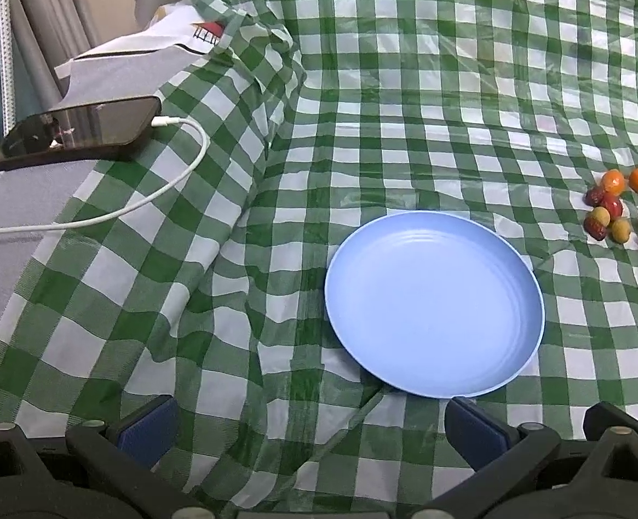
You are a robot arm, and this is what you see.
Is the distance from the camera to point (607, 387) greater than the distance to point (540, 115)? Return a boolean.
False
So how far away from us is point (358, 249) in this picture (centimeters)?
38.2 cm.
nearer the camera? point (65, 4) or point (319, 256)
Point (319, 256).
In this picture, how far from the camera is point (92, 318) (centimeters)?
21.9 cm.
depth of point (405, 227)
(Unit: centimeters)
40.0 cm.
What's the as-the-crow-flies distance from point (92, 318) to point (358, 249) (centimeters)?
24.3 cm.
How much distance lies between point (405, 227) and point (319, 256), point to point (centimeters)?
9.1 cm.
